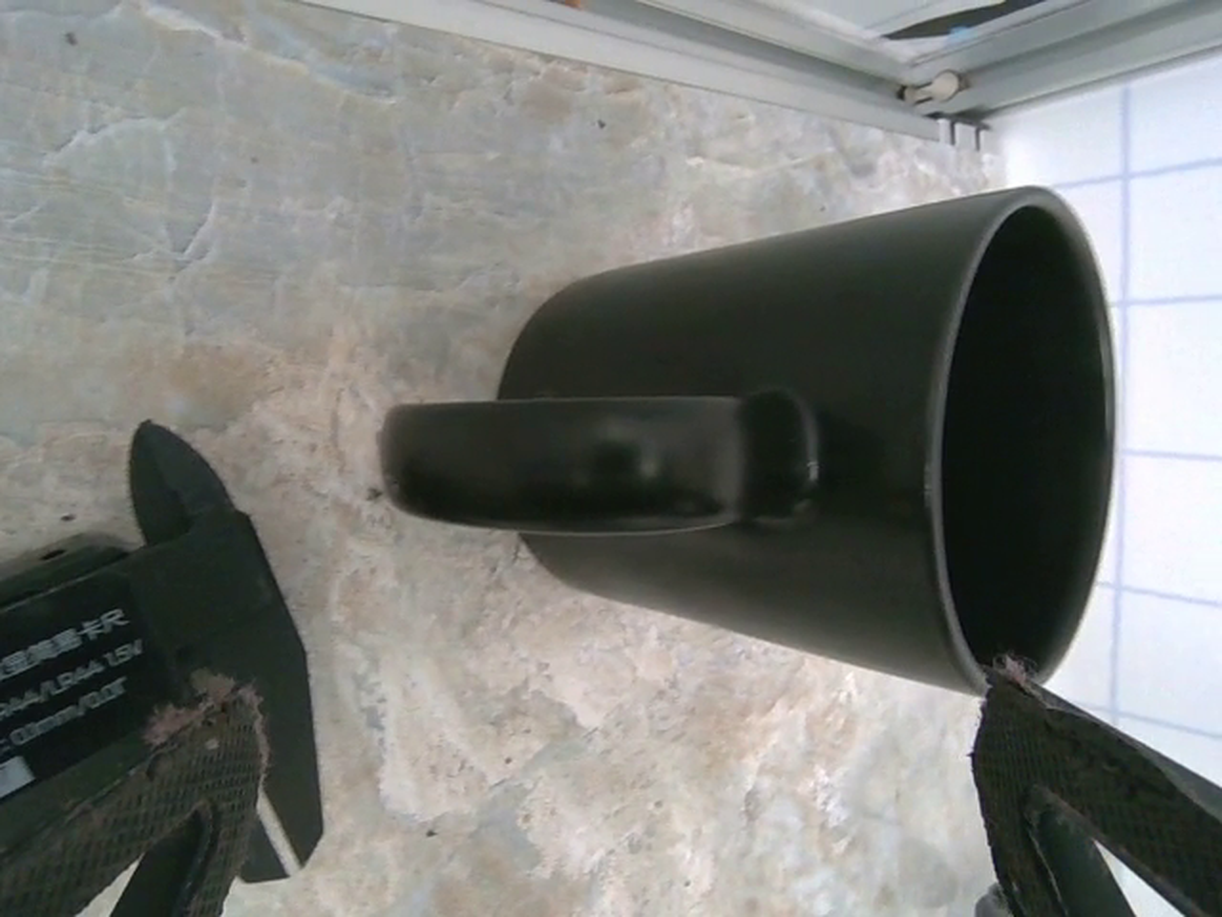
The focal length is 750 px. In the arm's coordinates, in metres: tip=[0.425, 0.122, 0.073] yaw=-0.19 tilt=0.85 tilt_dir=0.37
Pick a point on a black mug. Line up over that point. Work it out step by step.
Black mug: at (764, 363)
Going straight down, the gripper lands at: (371, 616)
Error right in the picture: about 0.029 m
Error up in the picture: about 0.046 m
Picture right, in the arm's axes = (cos(yaw), sin(yaw)) = (cos(-0.19), sin(-0.19)) = (0.982, -0.189)
Picture up, in the arm's axes = (-sin(yaw), cos(yaw)) = (0.189, 0.982)
Move = error right * picture right + error up * picture up = 0.029 * (0.982, -0.189) + 0.046 * (0.189, 0.982) = (0.037, 0.040) m
Target = tip + move = (0.425, 0.122) + (0.037, 0.040) = (0.462, 0.162) m
Distance to move = sqrt(0.037^2 + 0.040^2) = 0.054 m
Lined up to begin with (within 0.02 m)? 0.054 >= 0.02, so no
